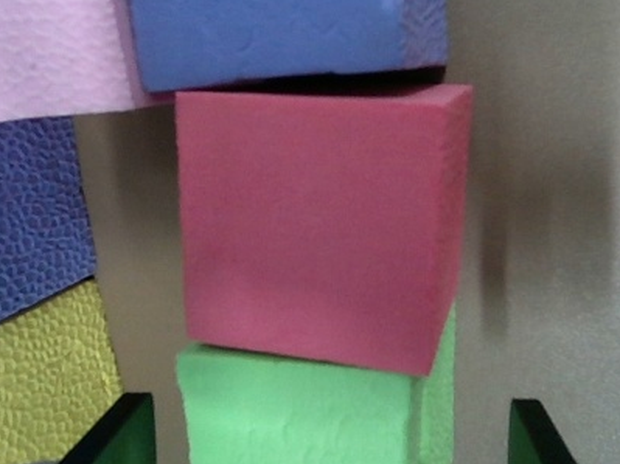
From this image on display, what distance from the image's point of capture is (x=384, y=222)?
0.12m

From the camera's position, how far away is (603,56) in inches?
5.95

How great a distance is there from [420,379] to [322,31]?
0.08 m

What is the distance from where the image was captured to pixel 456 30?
0.16 m

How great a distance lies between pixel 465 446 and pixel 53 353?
0.14m

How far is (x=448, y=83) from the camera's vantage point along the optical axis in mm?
167

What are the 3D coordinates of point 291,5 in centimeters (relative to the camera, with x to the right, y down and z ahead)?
(-0.4, -4.5, 11.9)

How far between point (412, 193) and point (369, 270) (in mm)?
19

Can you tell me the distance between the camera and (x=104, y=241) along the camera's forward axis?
224mm

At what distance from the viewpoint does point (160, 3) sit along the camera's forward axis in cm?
12.9

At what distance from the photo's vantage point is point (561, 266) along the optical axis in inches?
6.67

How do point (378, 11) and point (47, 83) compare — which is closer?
point (378, 11)

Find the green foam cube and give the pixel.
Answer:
(305, 460)

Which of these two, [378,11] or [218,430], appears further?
[218,430]

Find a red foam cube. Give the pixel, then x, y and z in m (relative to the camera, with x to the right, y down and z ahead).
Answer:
[320,227], at (0.003, -0.001, 0.128)

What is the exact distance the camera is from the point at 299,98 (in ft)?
0.40

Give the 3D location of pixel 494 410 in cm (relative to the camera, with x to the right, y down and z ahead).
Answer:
(5.9, 5.7, 18.9)

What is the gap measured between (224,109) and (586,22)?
98 mm

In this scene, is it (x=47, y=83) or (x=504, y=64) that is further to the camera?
(x=504, y=64)
